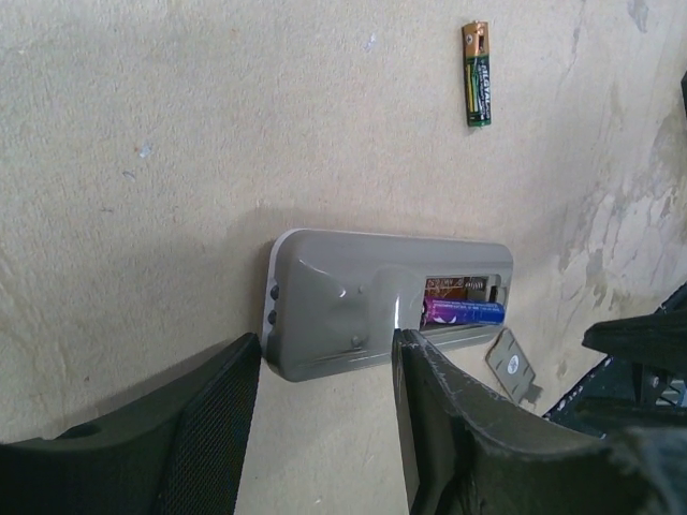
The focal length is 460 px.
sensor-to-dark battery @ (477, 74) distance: 19.6cm
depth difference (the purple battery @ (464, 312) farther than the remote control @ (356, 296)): 3.6cm
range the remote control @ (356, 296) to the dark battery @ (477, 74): 11.4cm
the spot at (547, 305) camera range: 28.4cm
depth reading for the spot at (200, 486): 9.2cm
